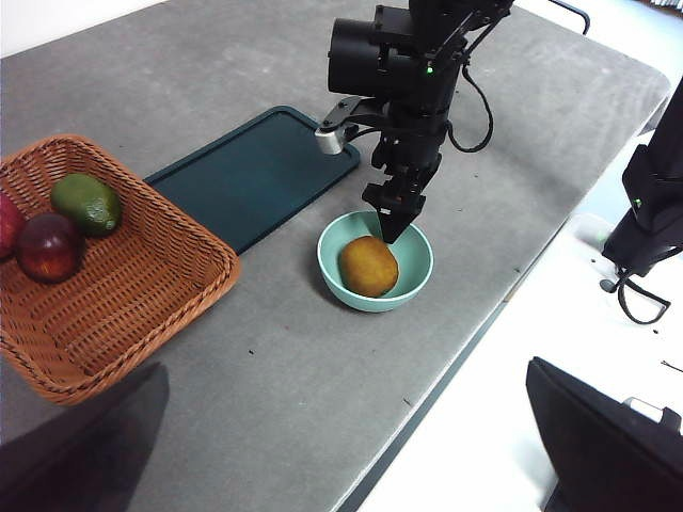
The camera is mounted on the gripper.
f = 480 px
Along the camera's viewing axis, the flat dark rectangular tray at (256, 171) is 62.8cm out.
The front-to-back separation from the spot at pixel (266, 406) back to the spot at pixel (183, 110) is 25.0cm.
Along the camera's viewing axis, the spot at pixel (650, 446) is 8.0cm out.
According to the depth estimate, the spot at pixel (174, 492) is 39.5cm from the camera.
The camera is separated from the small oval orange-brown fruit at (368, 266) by 50.2cm.
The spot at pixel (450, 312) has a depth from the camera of 52.9cm.
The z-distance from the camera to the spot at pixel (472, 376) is 48.5cm.
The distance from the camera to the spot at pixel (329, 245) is 52.1cm.
